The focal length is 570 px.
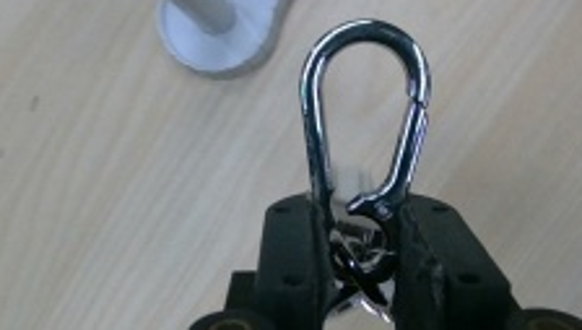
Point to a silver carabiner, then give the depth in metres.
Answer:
(365, 110), 0.282 metres

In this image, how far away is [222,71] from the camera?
0.282 metres

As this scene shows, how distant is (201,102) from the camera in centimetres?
29.6

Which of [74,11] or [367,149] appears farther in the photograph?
[74,11]

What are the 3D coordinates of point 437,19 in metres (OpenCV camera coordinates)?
(0.072, -0.071, 0.278)

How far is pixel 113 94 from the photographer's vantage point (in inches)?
12.00

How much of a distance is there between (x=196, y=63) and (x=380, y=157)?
102 mm

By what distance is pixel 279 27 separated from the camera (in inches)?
11.37

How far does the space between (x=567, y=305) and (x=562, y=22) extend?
13.5cm

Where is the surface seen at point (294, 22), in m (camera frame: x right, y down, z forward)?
(0.002, -0.072, 0.291)

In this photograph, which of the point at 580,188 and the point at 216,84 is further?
the point at 216,84

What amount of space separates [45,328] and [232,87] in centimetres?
16.4

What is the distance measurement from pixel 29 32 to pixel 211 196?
0.445 feet

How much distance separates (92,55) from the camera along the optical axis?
12.13 inches

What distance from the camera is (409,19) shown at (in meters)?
0.281

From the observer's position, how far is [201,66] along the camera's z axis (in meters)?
0.283

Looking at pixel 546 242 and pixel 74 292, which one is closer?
pixel 546 242

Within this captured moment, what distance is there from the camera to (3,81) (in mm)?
316
